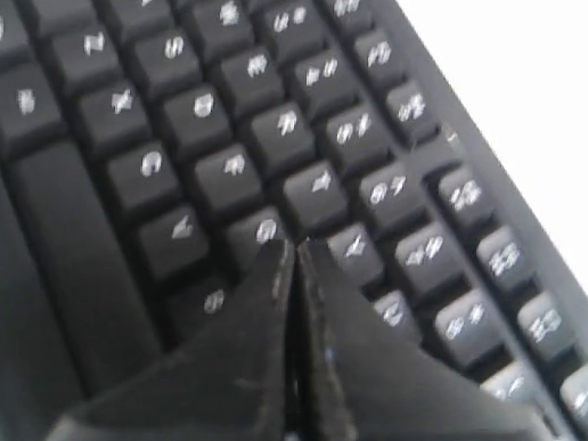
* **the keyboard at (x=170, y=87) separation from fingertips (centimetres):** 7.1
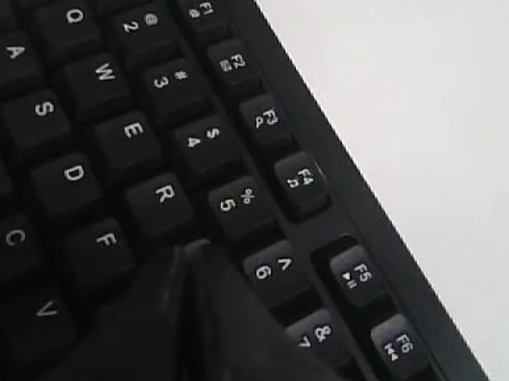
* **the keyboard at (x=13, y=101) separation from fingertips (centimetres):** 7.8
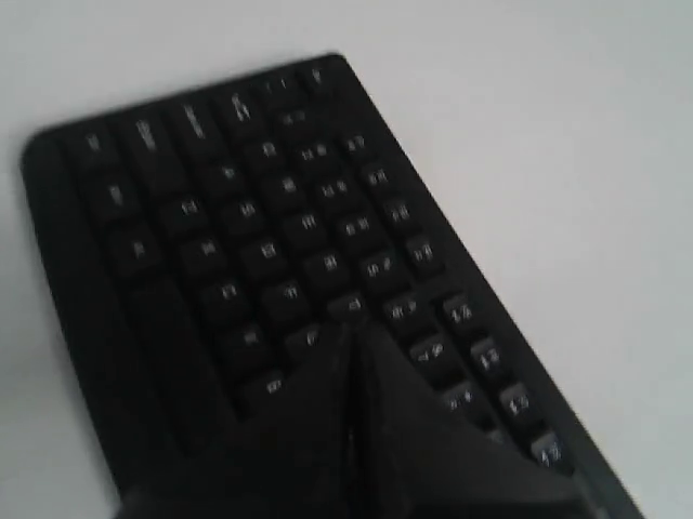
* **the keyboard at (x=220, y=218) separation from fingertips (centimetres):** 10.3
